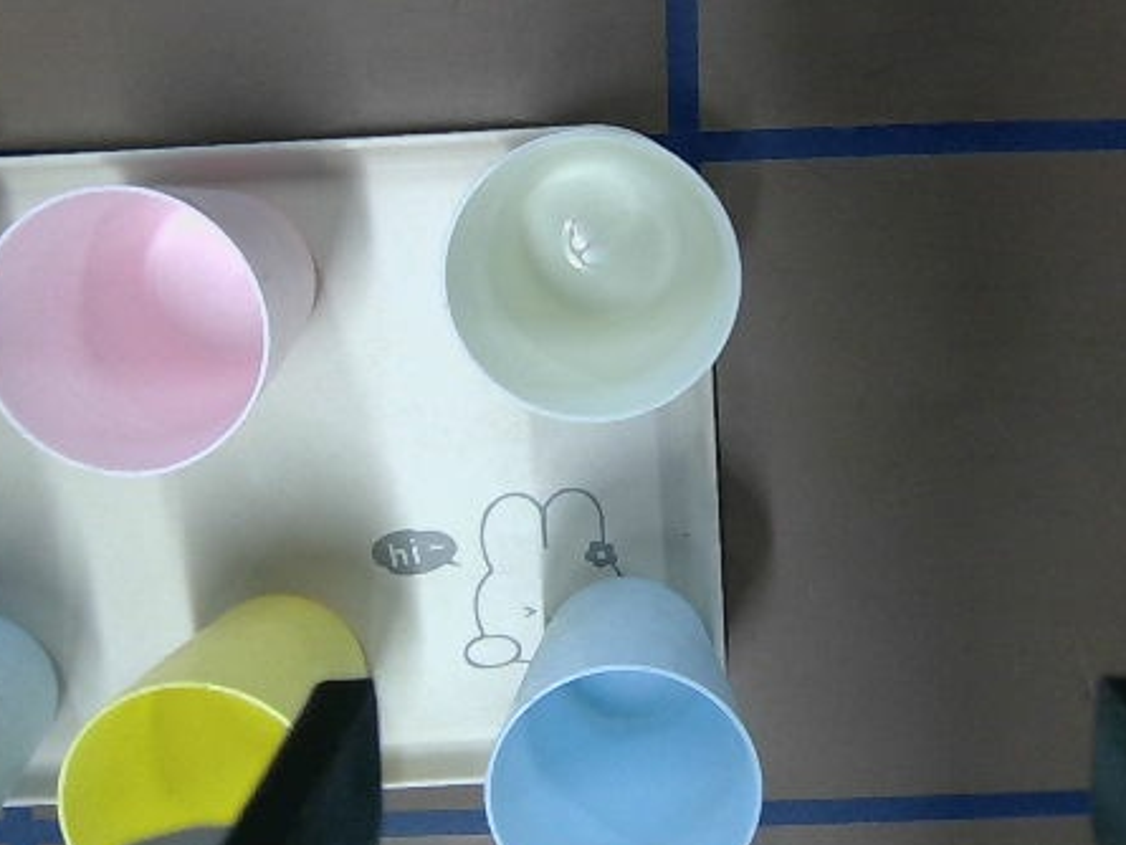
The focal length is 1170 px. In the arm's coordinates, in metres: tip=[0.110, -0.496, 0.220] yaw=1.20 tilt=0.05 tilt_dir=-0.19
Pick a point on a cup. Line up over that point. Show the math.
Cup: pixel (626, 775)
Spot straight below the gripper: (688, 347)
Offset right in the picture ≈ -0.022 m
Offset up in the picture ≈ -0.135 m
Picture right, in the arm's axes = (cos(yaw), sin(yaw)) = (cos(1.20), sin(1.20)) = (0.362, 0.932)
Picture up, in the arm's axes = (-sin(yaw), cos(yaw)) = (-0.932, 0.362)
Move = offset right × picture right + offset up × picture up = -0.022 × (0.362, 0.932) + (-0.135) × (-0.932, 0.362) = (0.118, -0.069) m
Goal = tip + move = (0.110, -0.496) + (0.118, -0.069) = (0.228, -0.565) m
Length of the move = √(0.118² + (-0.069)²) = 0.137 m
Already lined up (within 0.02 m)? 0.137 ≥ 0.02, so no
